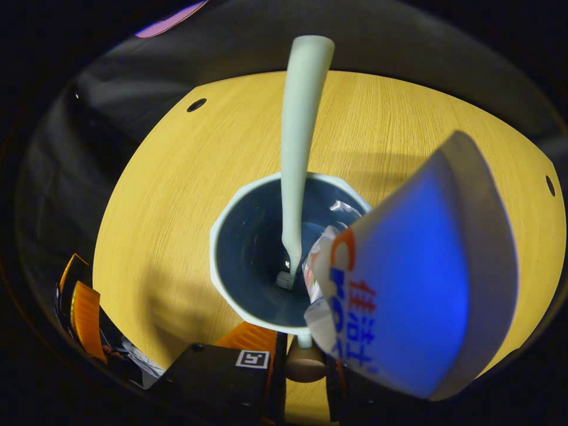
What distance is the spot at (173, 238) from the camera at in mm? Number only.

253

What distance is the spot at (336, 161) from the camera at in mm? Number only.

210

What distance is the spot at (390, 111) from the camera at in mm? Number only.

218

What distance is the spot at (430, 136) from the camera at in mm? Number only.

187

What distance is the spot at (393, 139) from the camera at in mm? Number only.

200

What distance is the spot at (167, 220) from the camera at in mm? Number only.

270

What's the depth of the spot at (224, 205) in this frame in mm? Number only.

233

So how far is the spot at (390, 111) from the spot at (393, 139) in mm? Number only.

73

